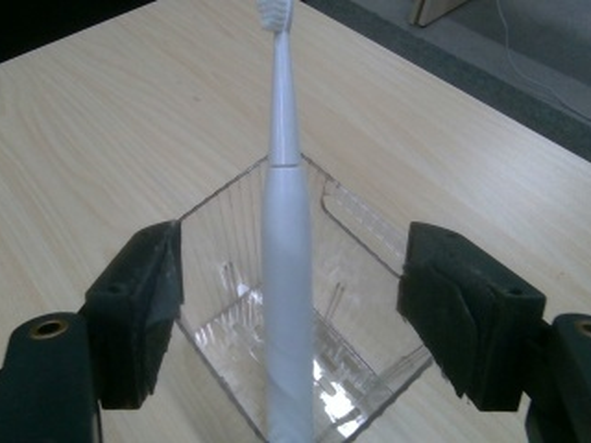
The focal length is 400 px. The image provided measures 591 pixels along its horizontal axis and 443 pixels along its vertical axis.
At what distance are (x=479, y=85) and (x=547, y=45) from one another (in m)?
0.337

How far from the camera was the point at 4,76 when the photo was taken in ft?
1.262

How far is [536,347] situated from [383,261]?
11.5 cm

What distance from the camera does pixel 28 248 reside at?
0.279 metres

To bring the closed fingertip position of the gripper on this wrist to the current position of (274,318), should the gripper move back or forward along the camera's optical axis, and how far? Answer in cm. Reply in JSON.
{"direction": "forward", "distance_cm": 6.4}

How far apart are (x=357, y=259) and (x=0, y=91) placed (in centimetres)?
39.7

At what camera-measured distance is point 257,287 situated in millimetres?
270

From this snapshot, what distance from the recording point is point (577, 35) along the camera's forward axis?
4.694 feet

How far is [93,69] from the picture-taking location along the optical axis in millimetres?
397

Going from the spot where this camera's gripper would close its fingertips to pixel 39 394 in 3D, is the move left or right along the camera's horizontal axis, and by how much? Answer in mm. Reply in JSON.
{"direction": "left", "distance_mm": 31}

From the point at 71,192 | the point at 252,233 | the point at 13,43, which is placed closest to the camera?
the point at 252,233

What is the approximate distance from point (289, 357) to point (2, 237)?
24.7cm

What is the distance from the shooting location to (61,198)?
306mm

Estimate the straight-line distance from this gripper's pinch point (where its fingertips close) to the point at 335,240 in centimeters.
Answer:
9.5

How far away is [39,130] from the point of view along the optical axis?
346 mm

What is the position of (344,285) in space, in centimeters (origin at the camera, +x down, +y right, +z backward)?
(3.5, 2.6, -22.3)

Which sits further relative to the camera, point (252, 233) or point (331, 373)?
point (331, 373)

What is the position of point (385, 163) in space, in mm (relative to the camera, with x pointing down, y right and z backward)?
(-49, 74, -347)

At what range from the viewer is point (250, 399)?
234 millimetres

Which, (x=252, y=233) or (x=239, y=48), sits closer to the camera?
(x=252, y=233)

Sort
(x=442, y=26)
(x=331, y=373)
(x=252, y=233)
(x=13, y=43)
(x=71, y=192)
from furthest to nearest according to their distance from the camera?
(x=442, y=26) > (x=13, y=43) > (x=71, y=192) > (x=331, y=373) > (x=252, y=233)

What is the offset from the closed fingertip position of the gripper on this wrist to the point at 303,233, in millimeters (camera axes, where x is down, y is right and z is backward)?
(-1, 6, -65)

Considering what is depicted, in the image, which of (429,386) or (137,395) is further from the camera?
(429,386)

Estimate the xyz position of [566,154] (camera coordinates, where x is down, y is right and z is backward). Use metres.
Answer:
(-0.058, 0.230, -0.365)

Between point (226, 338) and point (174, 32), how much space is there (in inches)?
14.04

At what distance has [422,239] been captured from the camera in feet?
0.306

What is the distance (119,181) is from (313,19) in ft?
0.977
